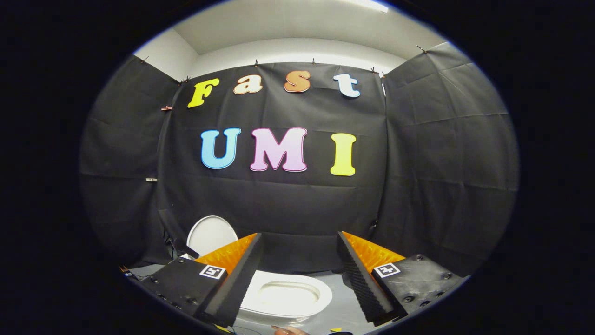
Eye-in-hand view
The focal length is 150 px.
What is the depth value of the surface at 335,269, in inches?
Its depth is about 36.2 inches.
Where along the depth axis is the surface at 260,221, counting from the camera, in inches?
Roughly 35.1 inches.
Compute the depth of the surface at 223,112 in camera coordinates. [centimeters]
The camera is 92.2 centimeters from the surface at 223,112.
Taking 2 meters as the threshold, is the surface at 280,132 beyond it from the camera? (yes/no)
No
